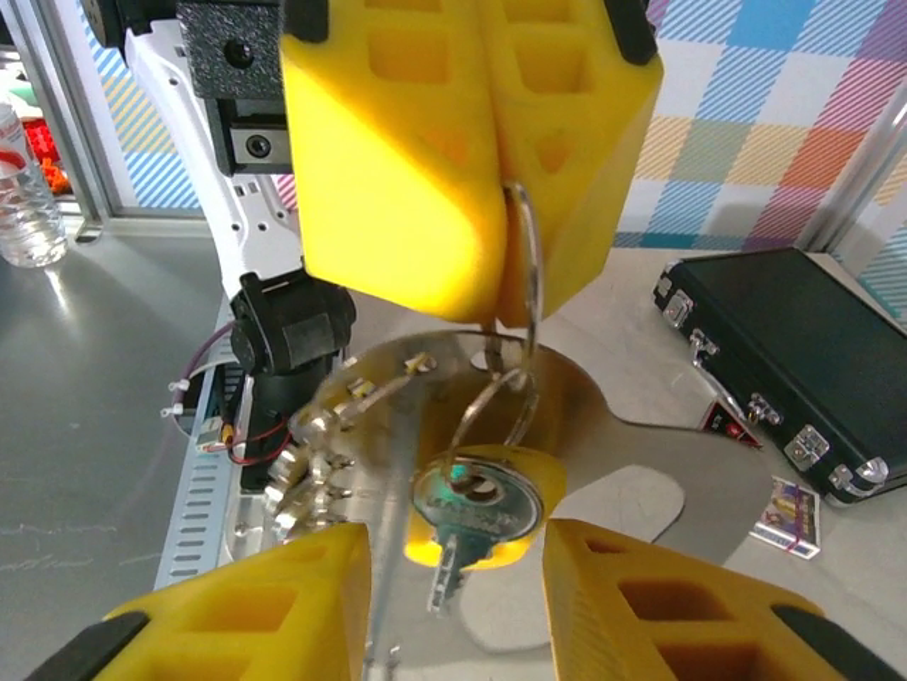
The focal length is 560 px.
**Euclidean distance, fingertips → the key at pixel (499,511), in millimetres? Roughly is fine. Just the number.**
11

